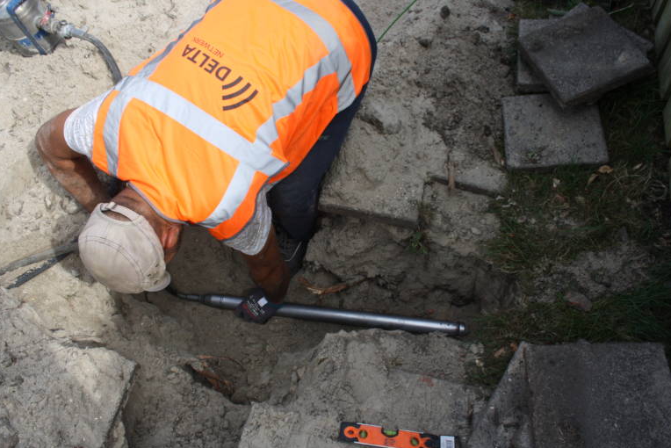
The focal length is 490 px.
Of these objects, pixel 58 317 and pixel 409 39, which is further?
pixel 409 39

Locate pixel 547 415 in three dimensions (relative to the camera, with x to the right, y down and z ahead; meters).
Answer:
(0.87, 0.78, 2.03)

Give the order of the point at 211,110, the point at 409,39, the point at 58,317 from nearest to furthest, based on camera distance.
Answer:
the point at 211,110 → the point at 58,317 → the point at 409,39

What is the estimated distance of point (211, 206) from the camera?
205 centimetres

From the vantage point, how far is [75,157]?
103 inches

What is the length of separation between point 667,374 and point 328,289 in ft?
6.05

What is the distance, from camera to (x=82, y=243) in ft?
6.77

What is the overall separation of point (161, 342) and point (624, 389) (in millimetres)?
2353

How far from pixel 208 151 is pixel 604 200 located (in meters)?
2.16

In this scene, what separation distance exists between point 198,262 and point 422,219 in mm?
1559

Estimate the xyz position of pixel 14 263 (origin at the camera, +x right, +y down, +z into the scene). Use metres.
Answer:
(-1.74, 0.22, 2.67)

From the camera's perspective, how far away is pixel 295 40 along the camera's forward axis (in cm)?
226

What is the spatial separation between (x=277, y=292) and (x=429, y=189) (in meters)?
1.10

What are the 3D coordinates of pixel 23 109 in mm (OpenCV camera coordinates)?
(-1984, -728, 3132)

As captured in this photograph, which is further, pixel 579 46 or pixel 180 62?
pixel 579 46

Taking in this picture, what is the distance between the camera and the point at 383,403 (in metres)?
2.27

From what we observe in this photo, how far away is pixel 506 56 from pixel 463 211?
3.79ft

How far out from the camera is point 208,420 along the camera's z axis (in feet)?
8.19

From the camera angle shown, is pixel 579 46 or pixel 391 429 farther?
pixel 579 46

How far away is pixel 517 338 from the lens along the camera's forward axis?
2522mm

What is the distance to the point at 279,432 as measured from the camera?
217 cm

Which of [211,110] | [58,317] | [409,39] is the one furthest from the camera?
[409,39]

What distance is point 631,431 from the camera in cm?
194
